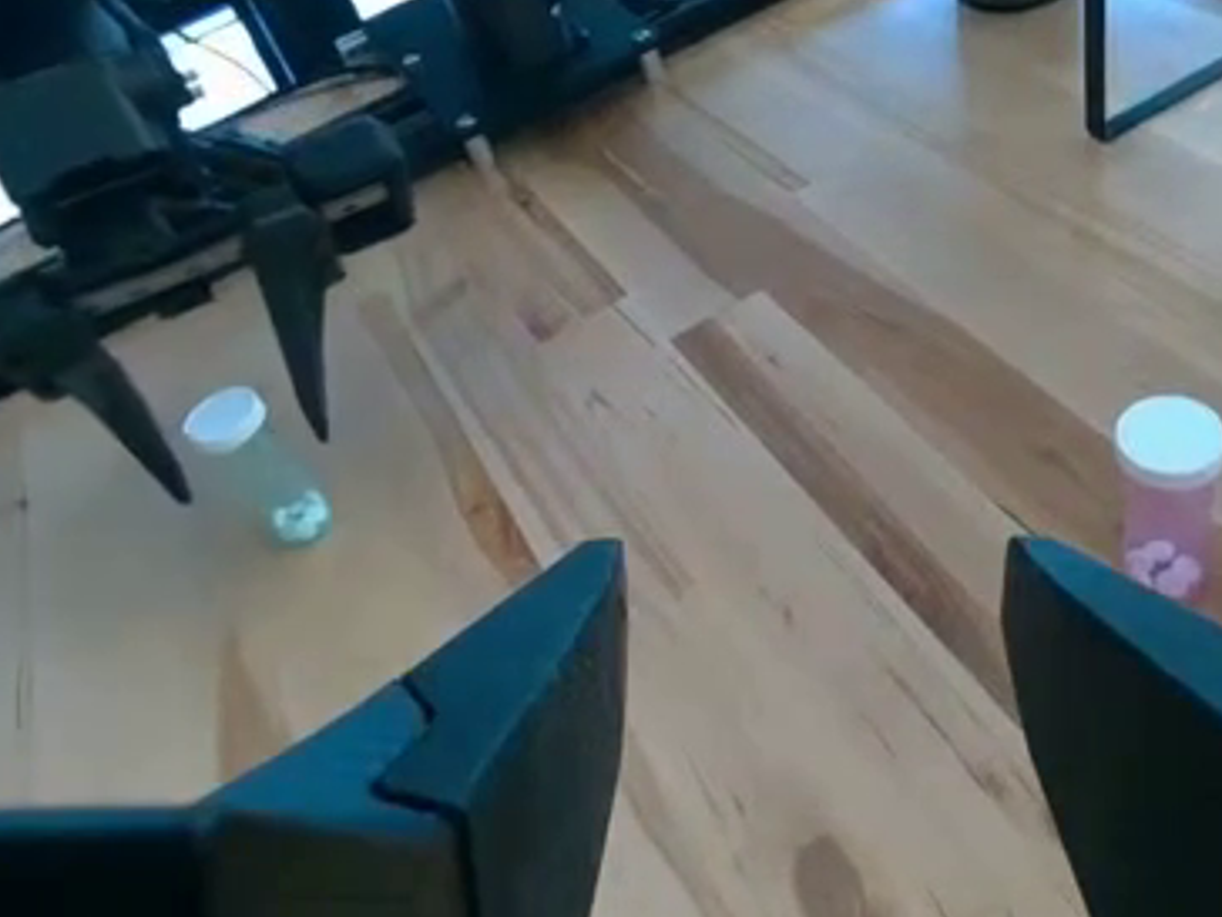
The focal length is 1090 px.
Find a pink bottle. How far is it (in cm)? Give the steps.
Pixel: (1173, 441)
Opposite edges: (1126, 498), (1213, 498)
Size in pixels = 1213 - 1126 = 87 px
Actual size ≈ 2.1 cm
Distance = focal length * actual size / size in pixels = 1090 * 2.1 / 87 = 26.3 cm
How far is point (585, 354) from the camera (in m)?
0.446
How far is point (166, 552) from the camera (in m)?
0.421
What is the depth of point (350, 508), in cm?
41.3
